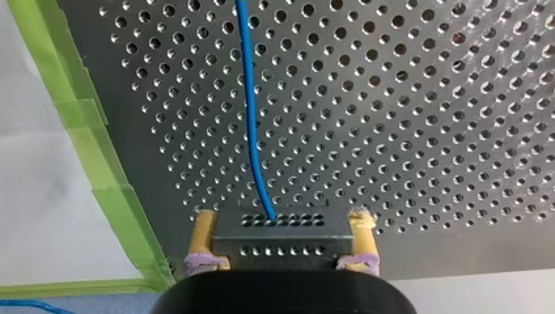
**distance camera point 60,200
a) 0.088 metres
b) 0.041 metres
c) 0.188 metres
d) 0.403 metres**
d)

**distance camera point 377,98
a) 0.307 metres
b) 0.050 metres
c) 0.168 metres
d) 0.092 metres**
a)

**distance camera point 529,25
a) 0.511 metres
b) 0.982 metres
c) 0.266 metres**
c)

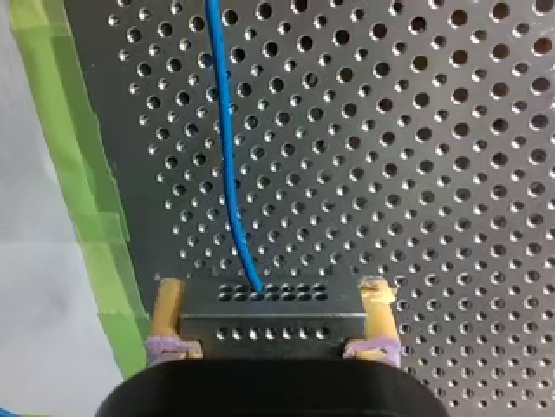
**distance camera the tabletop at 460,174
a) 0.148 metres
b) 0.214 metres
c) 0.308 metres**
c)

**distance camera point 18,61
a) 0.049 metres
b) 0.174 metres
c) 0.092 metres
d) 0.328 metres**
d)

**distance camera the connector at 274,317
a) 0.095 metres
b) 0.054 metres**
a)

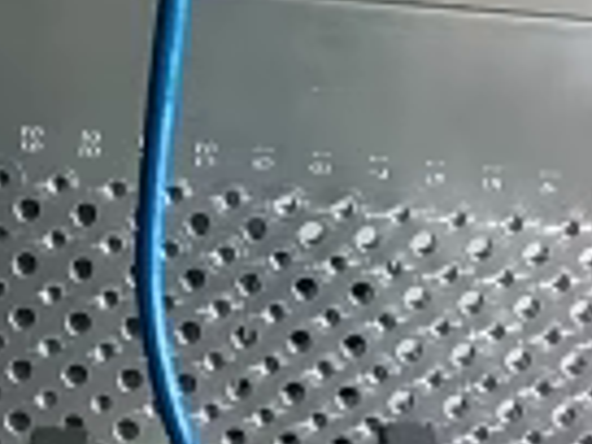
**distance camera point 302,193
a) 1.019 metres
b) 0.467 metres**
b)

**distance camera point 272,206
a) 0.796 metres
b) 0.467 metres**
b)

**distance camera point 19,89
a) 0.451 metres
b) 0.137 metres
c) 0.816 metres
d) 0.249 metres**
a)

